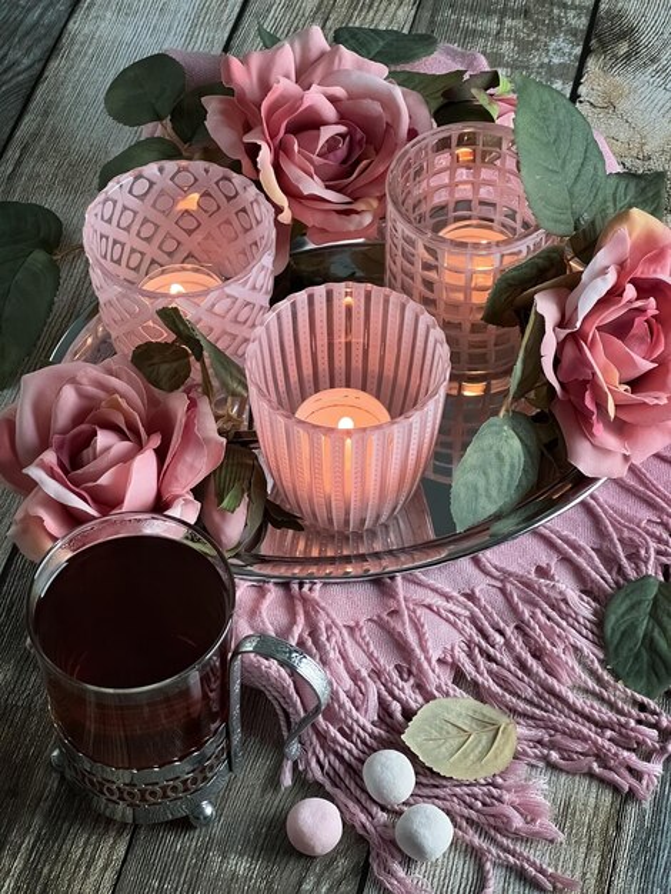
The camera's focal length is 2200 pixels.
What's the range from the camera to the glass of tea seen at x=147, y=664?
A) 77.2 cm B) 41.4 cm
A)
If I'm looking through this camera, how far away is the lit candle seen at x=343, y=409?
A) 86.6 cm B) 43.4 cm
A)
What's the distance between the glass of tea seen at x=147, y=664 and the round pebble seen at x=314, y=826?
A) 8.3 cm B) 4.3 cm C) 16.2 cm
A)
